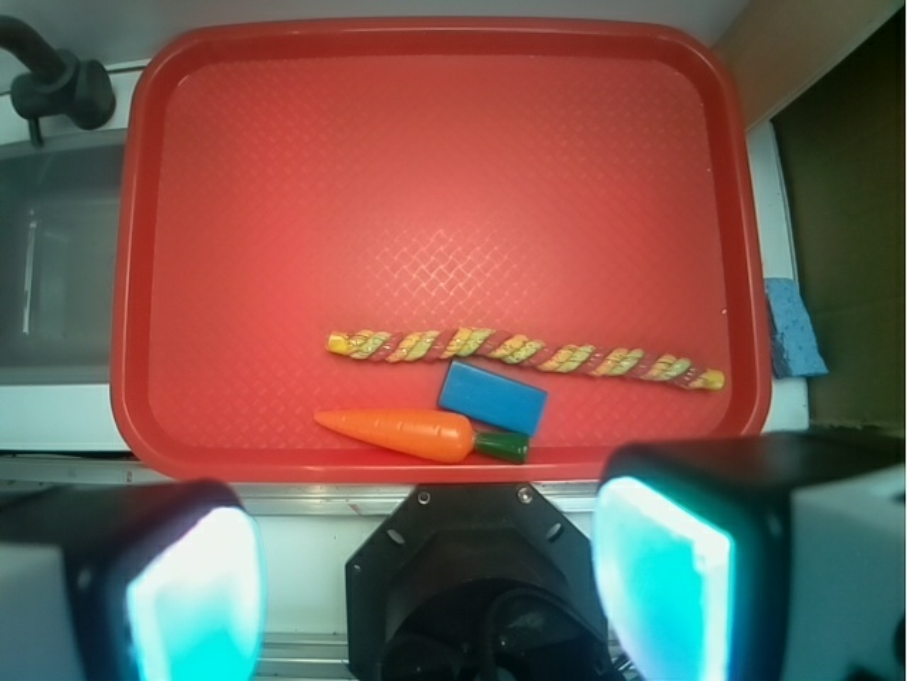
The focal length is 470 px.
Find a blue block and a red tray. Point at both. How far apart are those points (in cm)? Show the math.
Blue block: at (492, 396), depth ≈ 28.1 cm
Red tray: at (427, 170), depth ≈ 31.1 cm
Gap in the image plane ≈ 15.2 cm
Depth gap = 31.1 − 28.1 = 3.0 cm
Distance = √(gap in the image plane² + depth gap²) = √(15.2² + 3.0²) = 15.5 cm
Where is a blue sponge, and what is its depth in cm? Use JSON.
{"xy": [795, 328], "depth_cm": 29.2}
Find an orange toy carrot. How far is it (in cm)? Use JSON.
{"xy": [411, 429], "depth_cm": 27.5}
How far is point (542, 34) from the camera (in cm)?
31.2
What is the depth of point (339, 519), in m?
0.292
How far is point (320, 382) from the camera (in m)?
0.296
